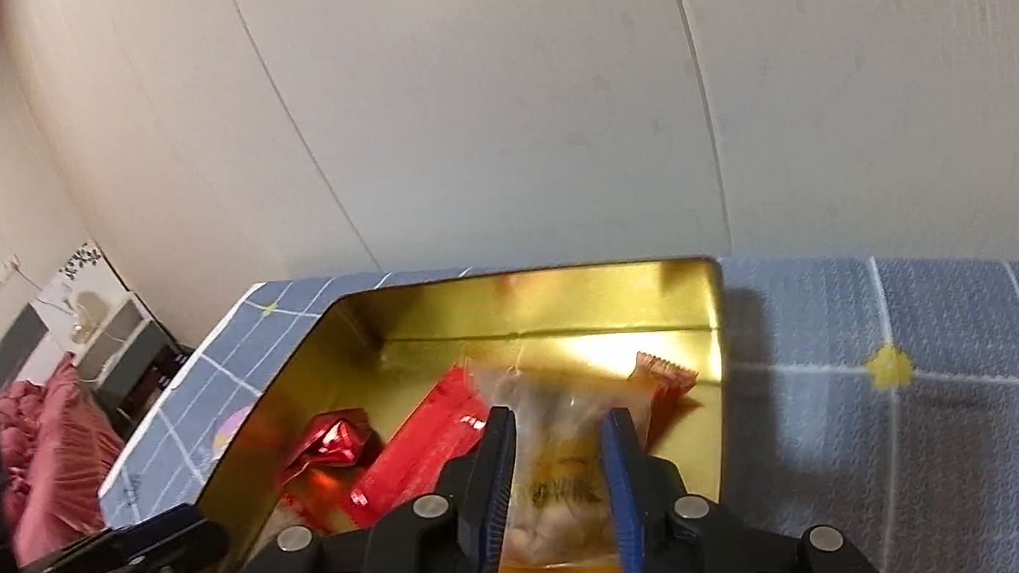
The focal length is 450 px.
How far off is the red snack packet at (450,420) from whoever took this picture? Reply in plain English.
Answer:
Roughly 233 mm from the viewpoint.
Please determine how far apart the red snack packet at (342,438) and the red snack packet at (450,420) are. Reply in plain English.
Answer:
The distance is about 74 mm.
